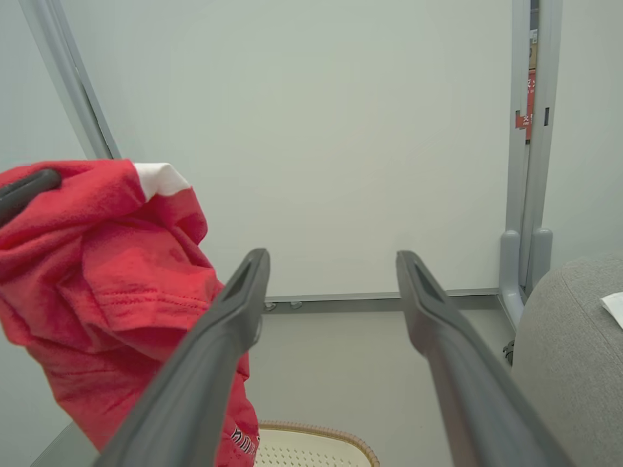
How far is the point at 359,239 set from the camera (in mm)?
804

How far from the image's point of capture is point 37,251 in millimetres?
141

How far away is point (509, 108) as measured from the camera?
0.612m

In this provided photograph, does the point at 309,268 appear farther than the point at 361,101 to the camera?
Yes

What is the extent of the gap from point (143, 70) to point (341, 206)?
569 mm

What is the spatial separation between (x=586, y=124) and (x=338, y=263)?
608 mm

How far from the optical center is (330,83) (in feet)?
2.198

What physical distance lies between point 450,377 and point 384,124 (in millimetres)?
679

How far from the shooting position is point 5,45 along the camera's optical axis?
0.587 m

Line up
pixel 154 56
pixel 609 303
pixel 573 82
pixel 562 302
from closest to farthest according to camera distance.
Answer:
pixel 609 303, pixel 562 302, pixel 573 82, pixel 154 56

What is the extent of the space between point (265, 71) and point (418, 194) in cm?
43.7

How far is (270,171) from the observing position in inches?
30.88

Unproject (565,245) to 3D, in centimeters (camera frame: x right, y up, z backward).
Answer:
(57.0, -2.7, -68.7)

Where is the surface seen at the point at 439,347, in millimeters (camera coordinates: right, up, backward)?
(31, -27, -75)

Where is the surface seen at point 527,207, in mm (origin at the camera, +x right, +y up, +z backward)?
(475, 58, -678)

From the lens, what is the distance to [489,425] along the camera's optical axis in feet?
0.180

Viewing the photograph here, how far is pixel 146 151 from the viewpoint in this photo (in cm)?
84.0

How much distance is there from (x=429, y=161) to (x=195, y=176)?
1.901 ft

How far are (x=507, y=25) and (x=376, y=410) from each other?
77.6 centimetres

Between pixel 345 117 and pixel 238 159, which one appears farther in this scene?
pixel 238 159

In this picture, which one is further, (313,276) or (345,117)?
(313,276)

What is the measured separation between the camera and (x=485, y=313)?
0.806m

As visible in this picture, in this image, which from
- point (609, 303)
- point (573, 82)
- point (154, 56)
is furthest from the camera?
point (154, 56)
